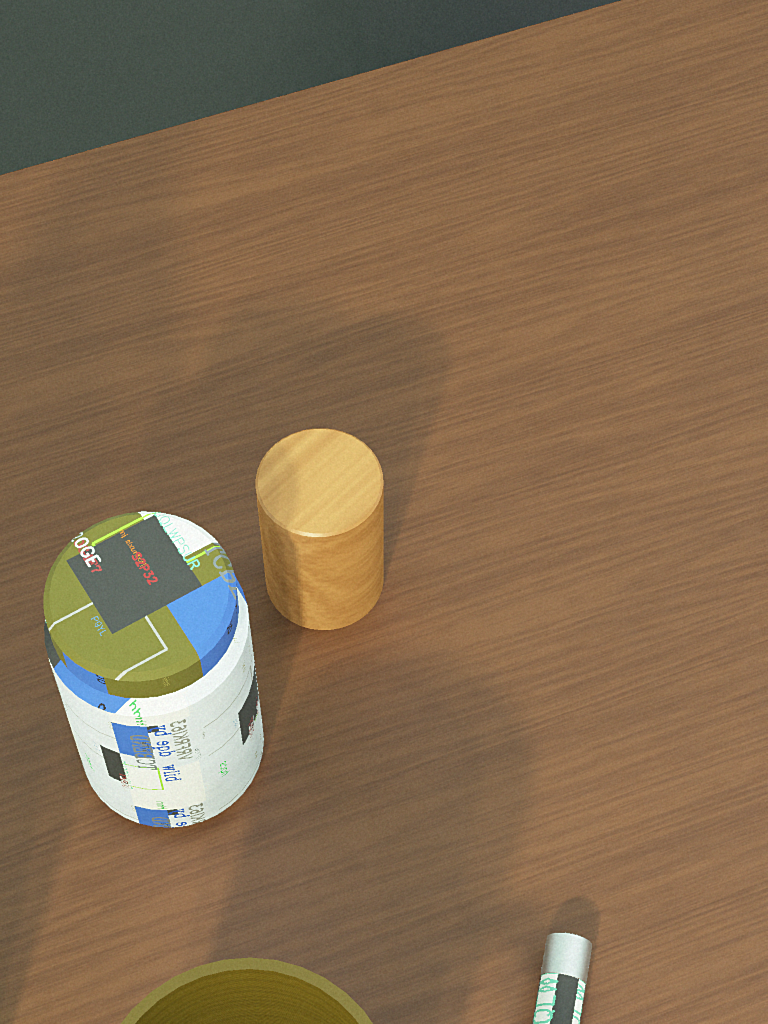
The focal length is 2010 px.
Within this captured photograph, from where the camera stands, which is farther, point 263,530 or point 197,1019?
point 263,530

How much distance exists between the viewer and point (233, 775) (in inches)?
25.09

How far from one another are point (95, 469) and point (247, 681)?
0.151 meters

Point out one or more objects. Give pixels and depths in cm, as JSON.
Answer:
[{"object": "jar", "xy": [155, 667], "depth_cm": 56.2}]

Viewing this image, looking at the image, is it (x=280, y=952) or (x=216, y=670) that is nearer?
(x=216, y=670)

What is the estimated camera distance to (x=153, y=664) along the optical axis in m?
0.563

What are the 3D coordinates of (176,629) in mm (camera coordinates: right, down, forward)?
(-59, 33, 568)

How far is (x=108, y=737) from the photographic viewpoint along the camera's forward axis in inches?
23.41

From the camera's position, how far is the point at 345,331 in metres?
0.756

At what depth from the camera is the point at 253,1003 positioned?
1.777 feet

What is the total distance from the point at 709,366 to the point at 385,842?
0.223 m

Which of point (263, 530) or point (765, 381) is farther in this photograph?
point (765, 381)

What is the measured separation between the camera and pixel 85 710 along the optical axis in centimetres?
58.5

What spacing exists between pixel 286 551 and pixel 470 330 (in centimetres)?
14.8

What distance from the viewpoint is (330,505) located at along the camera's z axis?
641 mm

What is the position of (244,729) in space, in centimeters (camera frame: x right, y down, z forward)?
(-4.3, 6.7, 62.2)

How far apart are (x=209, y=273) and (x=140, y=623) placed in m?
0.236

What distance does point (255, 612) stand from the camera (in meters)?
0.696
